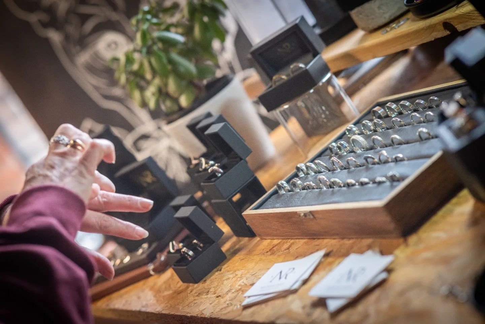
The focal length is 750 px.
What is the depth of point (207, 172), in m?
1.100
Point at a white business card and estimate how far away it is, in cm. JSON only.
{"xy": [351, 276], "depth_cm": 77.8}
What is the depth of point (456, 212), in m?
0.771
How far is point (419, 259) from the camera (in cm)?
75.1
